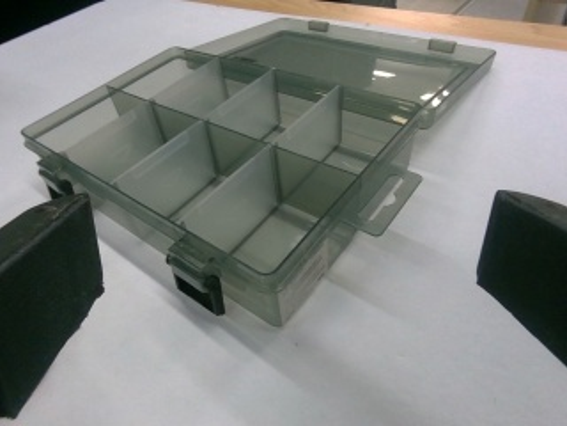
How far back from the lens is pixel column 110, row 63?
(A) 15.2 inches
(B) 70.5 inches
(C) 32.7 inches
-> (A) 15.2 inches
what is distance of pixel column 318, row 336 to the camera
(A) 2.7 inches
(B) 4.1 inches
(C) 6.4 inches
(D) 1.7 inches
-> (C) 6.4 inches
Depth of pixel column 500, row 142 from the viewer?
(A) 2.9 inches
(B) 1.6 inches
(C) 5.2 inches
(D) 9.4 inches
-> (D) 9.4 inches
